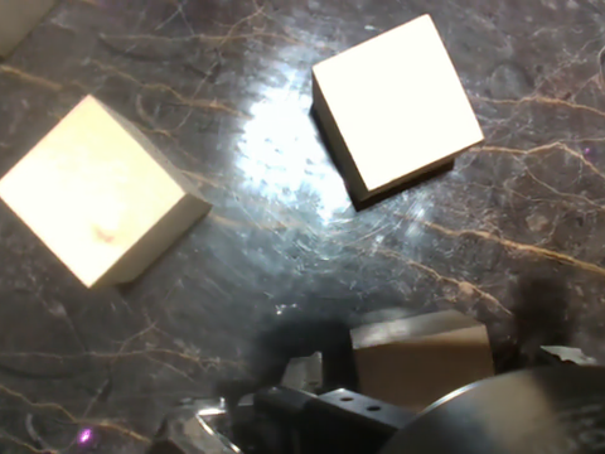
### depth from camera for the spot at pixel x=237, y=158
25.6 cm

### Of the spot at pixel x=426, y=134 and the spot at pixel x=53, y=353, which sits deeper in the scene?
the spot at pixel x=53, y=353

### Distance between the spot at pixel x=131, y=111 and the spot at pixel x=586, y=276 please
21.5 cm

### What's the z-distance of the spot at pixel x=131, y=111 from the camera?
25.7 cm

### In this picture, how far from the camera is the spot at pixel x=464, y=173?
25.3 cm

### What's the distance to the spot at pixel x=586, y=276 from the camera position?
25.0 cm

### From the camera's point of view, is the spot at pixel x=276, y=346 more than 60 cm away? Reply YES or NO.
NO

